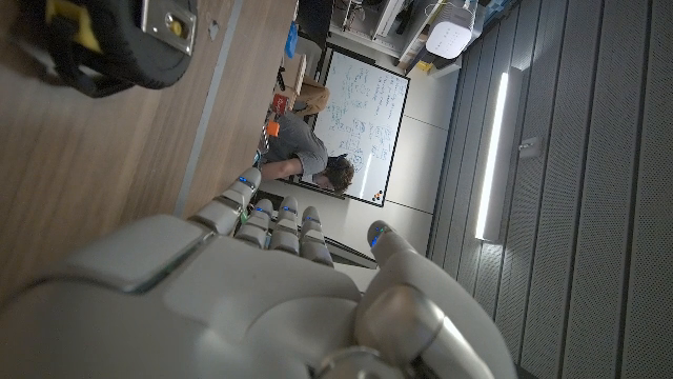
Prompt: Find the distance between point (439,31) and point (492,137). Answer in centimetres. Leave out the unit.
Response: 86.5

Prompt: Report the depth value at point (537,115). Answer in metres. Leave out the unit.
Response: 1.567

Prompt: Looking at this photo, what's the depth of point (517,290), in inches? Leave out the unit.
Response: 56.6

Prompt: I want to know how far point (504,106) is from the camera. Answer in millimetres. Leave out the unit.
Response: 1727

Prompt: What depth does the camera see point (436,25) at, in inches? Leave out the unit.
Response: 70.1

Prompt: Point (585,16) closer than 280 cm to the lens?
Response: yes

